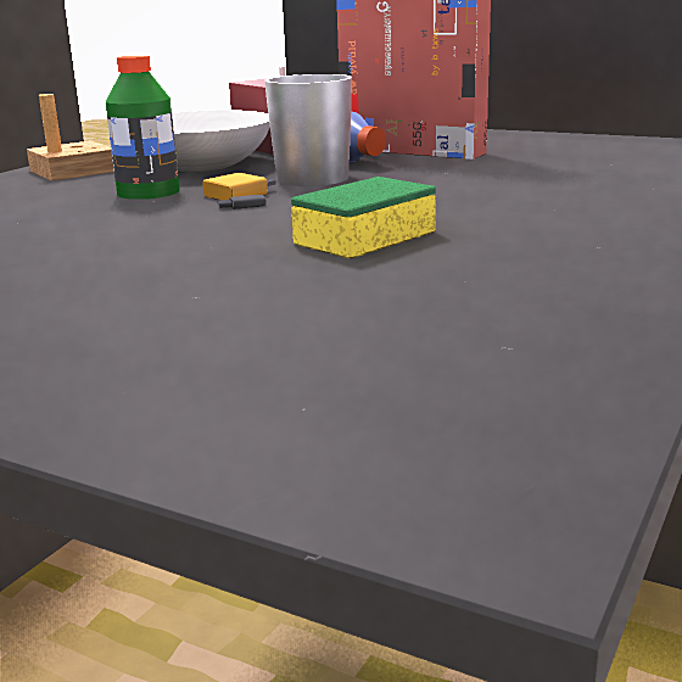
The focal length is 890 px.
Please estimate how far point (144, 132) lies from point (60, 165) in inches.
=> 6 in
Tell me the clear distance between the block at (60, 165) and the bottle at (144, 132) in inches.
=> 4 in
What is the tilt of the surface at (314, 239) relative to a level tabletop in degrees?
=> 90 degrees
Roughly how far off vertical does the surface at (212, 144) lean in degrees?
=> 29 degrees
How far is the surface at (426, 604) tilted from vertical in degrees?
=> 1 degree
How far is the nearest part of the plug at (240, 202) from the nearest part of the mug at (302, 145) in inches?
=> 3 in
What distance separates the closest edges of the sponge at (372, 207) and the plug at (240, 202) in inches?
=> 4 in
